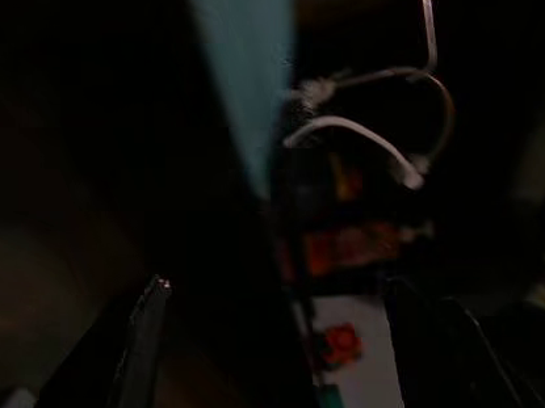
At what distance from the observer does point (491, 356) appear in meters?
0.08

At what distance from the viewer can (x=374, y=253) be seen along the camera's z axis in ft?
3.49

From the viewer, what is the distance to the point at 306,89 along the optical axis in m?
0.81

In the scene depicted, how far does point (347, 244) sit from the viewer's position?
3.453 ft

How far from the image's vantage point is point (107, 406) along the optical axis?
0.07 metres

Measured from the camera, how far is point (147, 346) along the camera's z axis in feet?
0.28

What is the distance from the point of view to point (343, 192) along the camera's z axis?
1.00 m

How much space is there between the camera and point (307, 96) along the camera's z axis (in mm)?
808

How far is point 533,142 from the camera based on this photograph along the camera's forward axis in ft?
3.35
